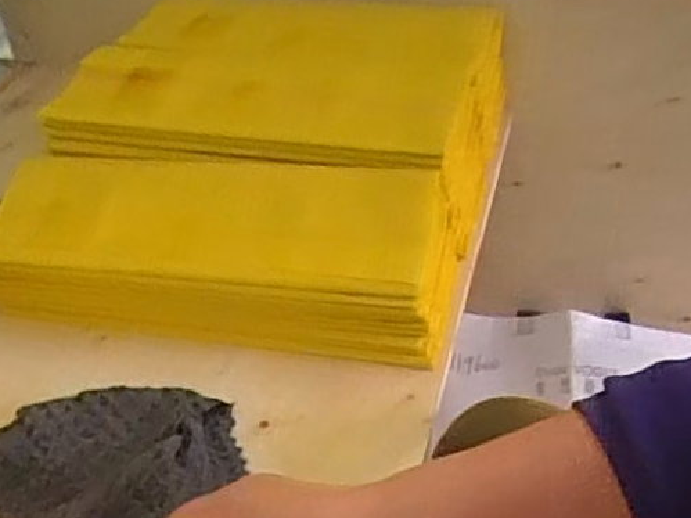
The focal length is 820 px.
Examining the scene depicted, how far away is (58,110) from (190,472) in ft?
1.314

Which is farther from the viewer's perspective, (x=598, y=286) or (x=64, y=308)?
(x=598, y=286)

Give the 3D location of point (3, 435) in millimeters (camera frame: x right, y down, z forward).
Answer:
(-233, 120, 569)

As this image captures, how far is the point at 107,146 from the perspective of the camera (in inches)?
28.07

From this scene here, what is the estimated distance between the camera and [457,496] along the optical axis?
14.93 inches

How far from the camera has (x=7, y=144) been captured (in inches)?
35.95

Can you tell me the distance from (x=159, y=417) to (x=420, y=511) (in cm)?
25.6

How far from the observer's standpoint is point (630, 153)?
3.024ft

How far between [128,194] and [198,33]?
0.718 feet

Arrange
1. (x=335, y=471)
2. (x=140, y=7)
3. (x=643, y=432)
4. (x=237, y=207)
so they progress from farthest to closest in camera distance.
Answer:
(x=140, y=7) > (x=237, y=207) > (x=335, y=471) > (x=643, y=432)

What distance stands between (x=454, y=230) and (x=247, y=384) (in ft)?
0.721

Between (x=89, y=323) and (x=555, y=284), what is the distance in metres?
0.592

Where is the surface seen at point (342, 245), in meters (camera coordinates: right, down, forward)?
(-0.002, -0.010, 0.635)

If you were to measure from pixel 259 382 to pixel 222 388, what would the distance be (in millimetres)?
27

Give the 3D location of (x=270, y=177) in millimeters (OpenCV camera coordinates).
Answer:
(-61, -66, 670)

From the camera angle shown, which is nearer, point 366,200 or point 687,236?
point 366,200

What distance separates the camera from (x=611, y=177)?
946mm

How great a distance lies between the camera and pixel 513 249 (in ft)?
3.341

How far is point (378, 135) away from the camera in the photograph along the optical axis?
864mm

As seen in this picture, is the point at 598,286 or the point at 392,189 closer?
the point at 392,189

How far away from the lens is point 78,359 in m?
0.658

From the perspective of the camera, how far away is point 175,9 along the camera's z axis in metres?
0.821

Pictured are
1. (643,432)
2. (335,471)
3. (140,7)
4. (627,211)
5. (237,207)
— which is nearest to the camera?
(643,432)
